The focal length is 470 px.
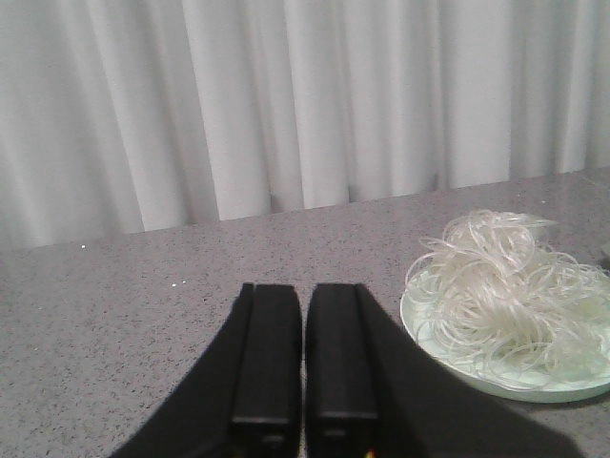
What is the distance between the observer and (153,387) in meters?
0.38

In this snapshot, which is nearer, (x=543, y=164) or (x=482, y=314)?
(x=482, y=314)

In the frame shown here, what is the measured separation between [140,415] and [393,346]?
0.33 metres

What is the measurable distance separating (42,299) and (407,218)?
1.516 feet

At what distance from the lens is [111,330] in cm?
46.9

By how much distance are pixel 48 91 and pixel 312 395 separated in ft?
2.29

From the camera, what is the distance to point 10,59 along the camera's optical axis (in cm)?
62.3

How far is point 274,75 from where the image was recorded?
2.195ft

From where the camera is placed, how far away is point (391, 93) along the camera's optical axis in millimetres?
664

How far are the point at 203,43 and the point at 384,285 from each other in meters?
0.39

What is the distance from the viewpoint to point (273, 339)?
3.57 inches

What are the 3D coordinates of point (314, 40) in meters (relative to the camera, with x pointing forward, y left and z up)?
(0.634, -0.011, 0.226)

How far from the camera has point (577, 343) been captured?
317mm

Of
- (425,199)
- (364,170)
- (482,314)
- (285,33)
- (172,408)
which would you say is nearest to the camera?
(172,408)

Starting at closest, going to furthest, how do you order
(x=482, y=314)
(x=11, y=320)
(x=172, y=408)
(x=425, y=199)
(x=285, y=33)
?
(x=172, y=408) → (x=482, y=314) → (x=11, y=320) → (x=285, y=33) → (x=425, y=199)

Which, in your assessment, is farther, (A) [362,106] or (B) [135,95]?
(A) [362,106]

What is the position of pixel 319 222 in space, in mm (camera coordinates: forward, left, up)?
(658, -20, -21)

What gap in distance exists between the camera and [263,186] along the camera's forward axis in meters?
0.72

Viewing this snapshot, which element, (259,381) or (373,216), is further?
(373,216)

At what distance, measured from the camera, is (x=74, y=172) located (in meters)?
0.70

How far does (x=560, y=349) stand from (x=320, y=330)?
289 mm

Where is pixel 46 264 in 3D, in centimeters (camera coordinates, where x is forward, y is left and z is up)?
(63.8, 35.2, -7.7)
